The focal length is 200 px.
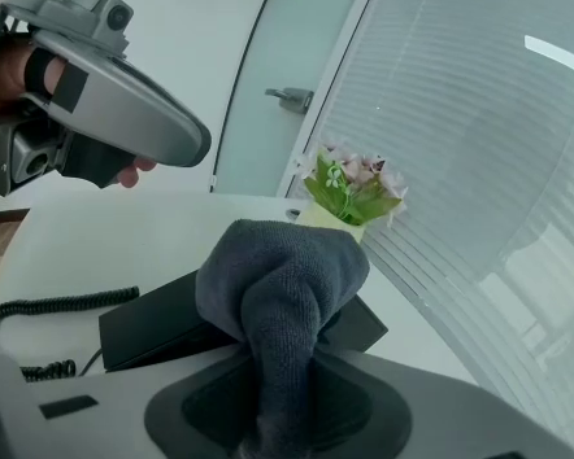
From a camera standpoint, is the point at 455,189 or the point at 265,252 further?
the point at 455,189

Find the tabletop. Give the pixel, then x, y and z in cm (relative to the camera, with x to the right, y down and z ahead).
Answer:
[98,249], at (-22.7, 2.1, 17.9)

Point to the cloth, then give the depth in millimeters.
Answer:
(279, 280), 89 millimeters

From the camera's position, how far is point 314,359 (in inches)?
3.02

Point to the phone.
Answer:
(156,322)

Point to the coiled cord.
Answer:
[46, 306]

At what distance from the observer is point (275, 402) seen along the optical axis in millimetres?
68

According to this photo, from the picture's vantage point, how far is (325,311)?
91 mm

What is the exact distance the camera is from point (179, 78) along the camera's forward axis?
2.996 ft

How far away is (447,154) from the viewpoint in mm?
286

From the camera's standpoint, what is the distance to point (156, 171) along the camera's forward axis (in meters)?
1.192

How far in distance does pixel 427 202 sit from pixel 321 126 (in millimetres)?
360

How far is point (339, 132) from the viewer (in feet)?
1.595

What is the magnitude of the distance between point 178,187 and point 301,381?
60.87 inches

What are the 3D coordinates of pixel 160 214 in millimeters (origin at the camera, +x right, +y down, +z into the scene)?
(-199, -26, 276)

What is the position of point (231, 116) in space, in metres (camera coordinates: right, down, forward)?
(-0.338, -0.713, 1.113)

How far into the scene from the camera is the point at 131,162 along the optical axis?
0.337ft

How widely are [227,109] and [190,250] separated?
124.7 centimetres

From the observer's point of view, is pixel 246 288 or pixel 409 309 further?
pixel 409 309

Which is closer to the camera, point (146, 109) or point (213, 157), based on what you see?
point (146, 109)

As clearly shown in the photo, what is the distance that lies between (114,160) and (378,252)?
0.451 metres
